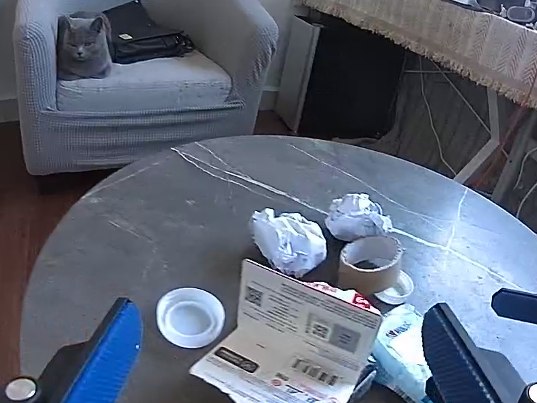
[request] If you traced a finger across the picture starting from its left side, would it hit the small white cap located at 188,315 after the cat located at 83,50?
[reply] Yes.
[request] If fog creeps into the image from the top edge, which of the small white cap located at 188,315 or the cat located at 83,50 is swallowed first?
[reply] The cat.
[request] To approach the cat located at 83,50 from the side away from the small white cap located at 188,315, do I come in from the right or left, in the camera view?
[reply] Left.
